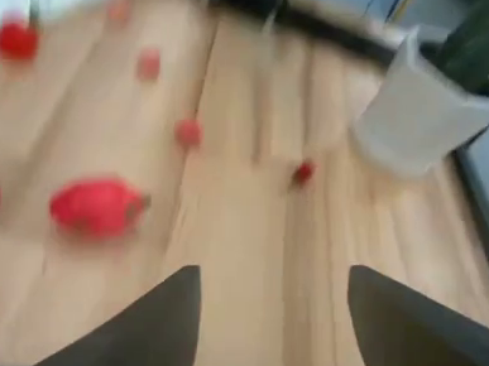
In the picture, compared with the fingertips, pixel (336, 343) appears lower.
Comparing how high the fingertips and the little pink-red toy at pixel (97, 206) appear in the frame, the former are lower.
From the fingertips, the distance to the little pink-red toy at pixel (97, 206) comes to 24 centimetres.
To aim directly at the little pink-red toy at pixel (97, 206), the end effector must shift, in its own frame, down.
